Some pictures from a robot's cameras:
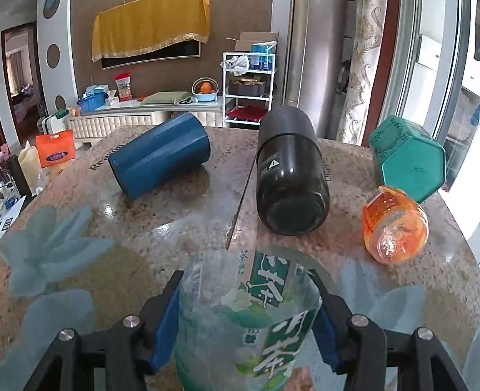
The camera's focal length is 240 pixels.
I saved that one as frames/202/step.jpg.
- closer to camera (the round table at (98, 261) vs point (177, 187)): the round table at (98, 261)
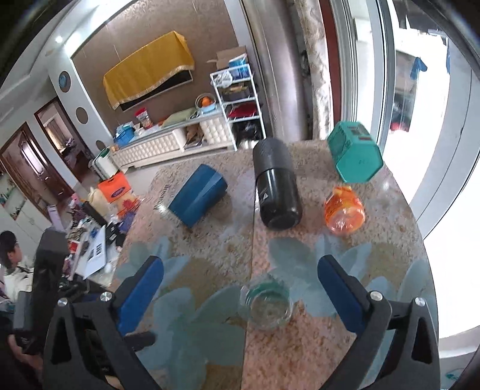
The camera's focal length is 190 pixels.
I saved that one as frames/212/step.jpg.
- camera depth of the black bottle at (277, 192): 27.6 cm
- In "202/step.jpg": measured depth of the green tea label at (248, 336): 7.3 cm
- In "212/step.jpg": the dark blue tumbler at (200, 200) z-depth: 34.3 cm
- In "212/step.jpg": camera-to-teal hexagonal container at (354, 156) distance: 27.9 cm
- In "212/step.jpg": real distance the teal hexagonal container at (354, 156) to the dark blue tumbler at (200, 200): 29.9 cm
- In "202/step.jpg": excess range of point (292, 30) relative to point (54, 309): 103.7 cm
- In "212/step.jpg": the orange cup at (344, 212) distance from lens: 23.4 cm
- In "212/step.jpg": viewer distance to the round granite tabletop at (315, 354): 17.0 cm
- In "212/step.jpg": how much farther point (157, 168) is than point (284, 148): 170.3 cm
